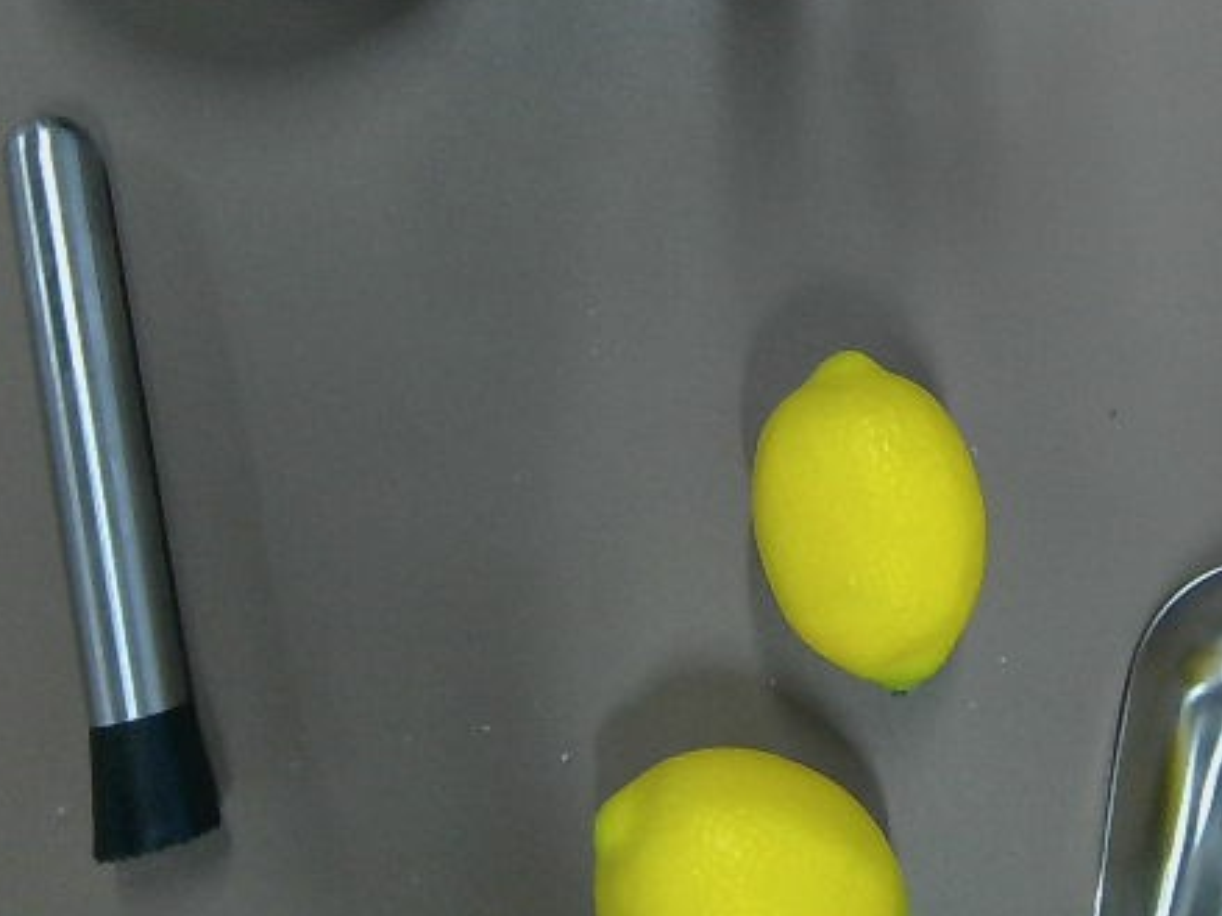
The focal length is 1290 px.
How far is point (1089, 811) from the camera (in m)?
0.391
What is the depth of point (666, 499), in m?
0.390
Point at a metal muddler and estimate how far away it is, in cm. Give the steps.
Position in the image: (154, 797)
Edges: (67, 122), (159, 849)
Span in pixels = √((159 - 67)² + (849 - 122)²) = 733 px
True span ≈ 20.4 cm
Depth = focal length × true span / span in pixels = 1290 × 20.4 / 733 = 35.9 cm
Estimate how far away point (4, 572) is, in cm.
37.1
